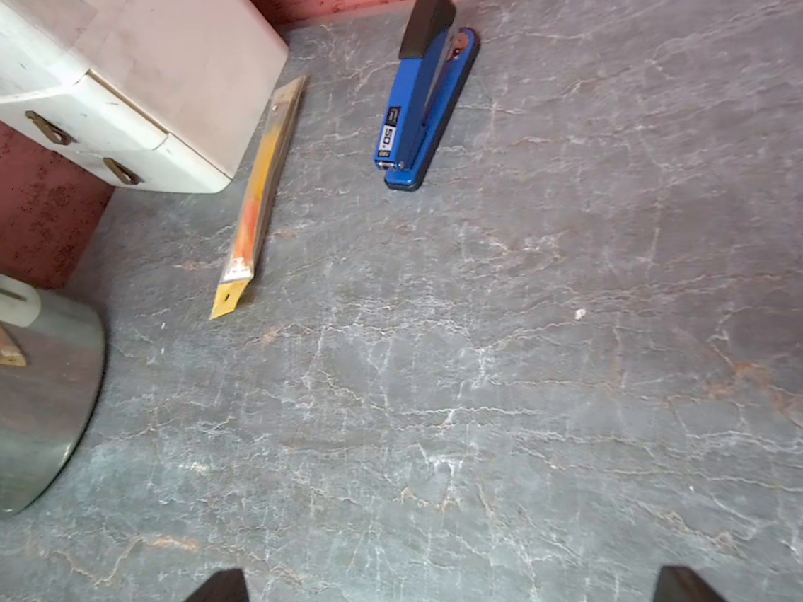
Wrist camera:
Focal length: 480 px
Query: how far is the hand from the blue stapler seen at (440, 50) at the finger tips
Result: The separation between the fingertips and the blue stapler seen at (440, 50) measures 15.7 inches.
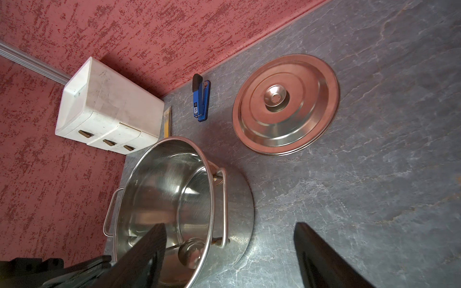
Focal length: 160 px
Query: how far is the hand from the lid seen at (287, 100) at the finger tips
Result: The separation between the fingertips and the lid seen at (287, 100) measures 13.8 inches.
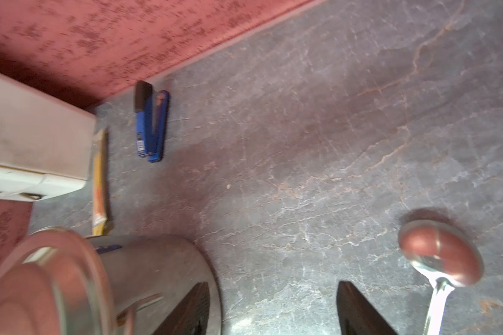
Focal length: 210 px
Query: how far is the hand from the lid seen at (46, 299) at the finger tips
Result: The separation between the fingertips and the lid seen at (46, 299) measures 8.2 inches.
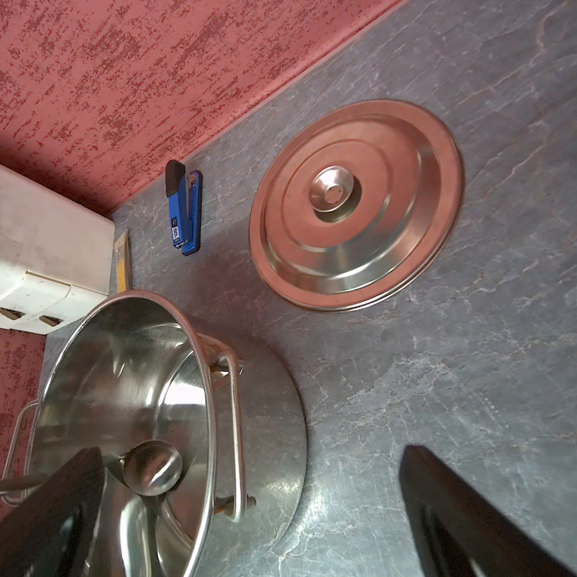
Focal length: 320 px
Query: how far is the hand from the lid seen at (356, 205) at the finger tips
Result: The separation between the fingertips and the lid seen at (356, 205) measures 13.1 inches.
